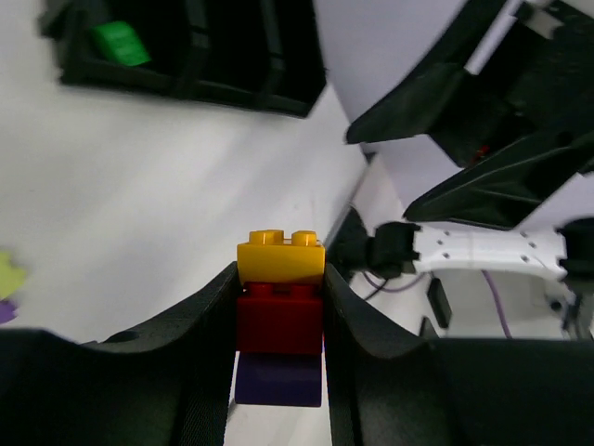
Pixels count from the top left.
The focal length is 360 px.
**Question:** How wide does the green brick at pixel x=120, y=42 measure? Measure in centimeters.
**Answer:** 4.0 centimeters

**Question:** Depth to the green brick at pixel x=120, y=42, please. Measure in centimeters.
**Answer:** 36.3 centimeters

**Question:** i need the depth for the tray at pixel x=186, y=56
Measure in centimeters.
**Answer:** 37.1 centimeters

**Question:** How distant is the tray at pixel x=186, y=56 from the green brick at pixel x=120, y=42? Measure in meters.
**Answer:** 0.066 meters

